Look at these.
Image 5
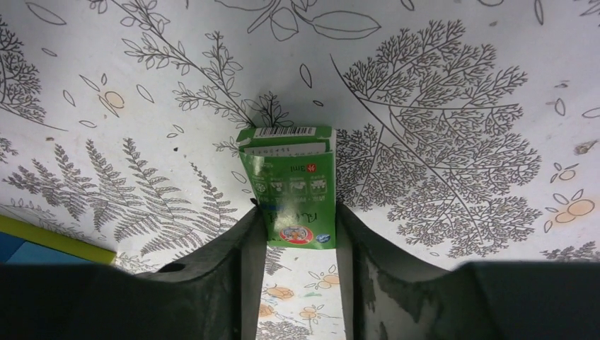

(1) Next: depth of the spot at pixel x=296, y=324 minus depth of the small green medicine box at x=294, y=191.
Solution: 0.133 metres
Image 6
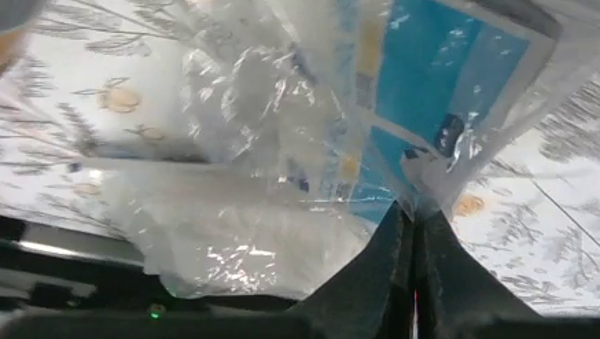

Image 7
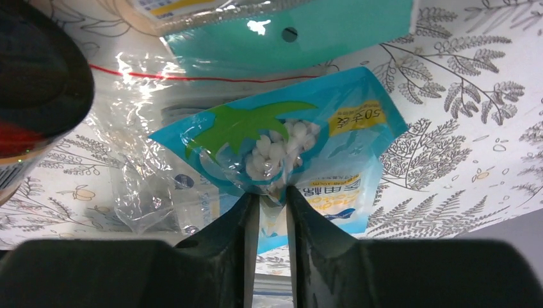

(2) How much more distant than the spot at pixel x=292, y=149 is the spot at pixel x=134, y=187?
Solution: 0.040 metres
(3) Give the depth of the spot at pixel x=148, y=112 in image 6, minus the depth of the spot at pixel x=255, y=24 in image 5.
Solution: 0.104 metres
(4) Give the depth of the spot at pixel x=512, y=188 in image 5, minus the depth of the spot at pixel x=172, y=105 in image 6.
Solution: -0.064 metres
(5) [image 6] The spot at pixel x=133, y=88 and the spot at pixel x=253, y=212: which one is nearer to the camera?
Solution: the spot at pixel x=133, y=88
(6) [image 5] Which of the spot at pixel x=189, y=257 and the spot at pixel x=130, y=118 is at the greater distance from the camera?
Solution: the spot at pixel x=130, y=118
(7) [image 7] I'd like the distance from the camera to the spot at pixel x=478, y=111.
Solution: 0.129 metres
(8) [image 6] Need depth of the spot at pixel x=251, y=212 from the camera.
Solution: 0.221 metres
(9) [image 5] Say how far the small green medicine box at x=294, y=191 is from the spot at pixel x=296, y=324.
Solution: 0.178 metres
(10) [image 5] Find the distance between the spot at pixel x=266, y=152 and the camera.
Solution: 0.110 metres
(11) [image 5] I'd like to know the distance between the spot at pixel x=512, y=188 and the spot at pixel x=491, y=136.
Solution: 0.032 metres
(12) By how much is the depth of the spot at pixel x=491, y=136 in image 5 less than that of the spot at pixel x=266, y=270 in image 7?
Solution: 0.209 metres
